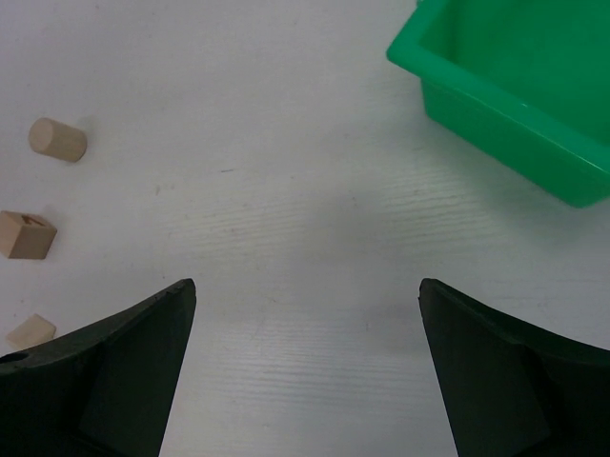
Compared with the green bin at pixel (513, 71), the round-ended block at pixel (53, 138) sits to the left in the photo.
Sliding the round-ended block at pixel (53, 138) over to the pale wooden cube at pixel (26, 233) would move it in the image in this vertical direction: down.
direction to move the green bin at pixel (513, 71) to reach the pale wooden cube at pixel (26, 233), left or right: left
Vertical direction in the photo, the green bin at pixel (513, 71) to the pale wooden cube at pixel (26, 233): down.
